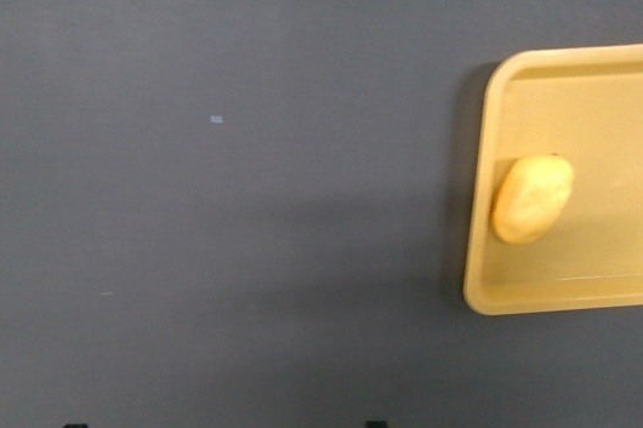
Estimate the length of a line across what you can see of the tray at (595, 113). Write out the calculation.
Real size: about 26.8 cm
Edges: (553, 51), (553, 310)
Size in pixels = 310 - 51 = 259 px
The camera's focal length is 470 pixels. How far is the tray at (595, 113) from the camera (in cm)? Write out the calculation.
Depth = focal length * real size / size in pixels = 470 * 26.8 / 259 = 48.6 cm
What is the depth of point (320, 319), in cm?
54.0
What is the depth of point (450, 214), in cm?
50.0
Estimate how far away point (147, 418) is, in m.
0.58
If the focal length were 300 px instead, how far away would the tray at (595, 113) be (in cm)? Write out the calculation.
Depth = focal length * real size / size in pixels = 300 * 26.8 / 259 = 31.0 cm
